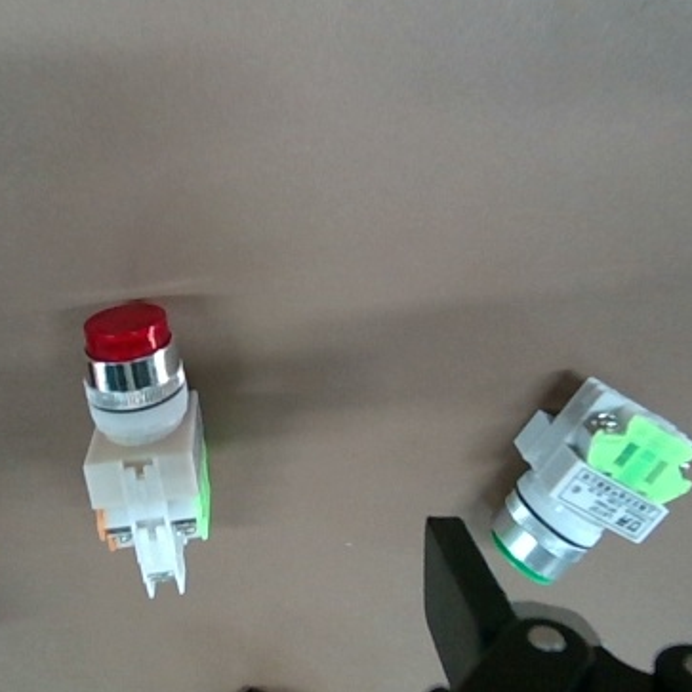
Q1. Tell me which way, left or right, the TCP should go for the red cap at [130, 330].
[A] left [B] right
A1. [A]

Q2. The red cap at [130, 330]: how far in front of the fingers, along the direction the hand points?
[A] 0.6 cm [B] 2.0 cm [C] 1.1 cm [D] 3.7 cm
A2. [D]

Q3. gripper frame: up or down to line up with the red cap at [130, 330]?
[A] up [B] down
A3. [A]

